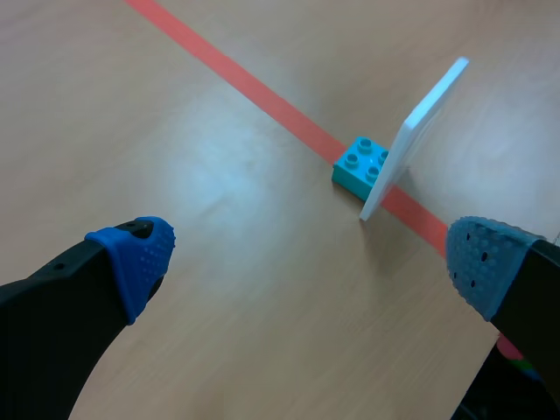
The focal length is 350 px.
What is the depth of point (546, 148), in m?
0.258
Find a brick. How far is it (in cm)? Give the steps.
Location: (359, 165)
Opposite edges: (346, 189), (374, 142)
Span in the image = sqrt((374 - 346)**2 + (189 - 142)**2) = 55 px
Real span ~ 3.5 cm
Distance from the camera = focal length * real span / span in the image = 350 * 3.5 / 55 = 22.3 cm
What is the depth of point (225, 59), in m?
0.265
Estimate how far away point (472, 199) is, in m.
0.237
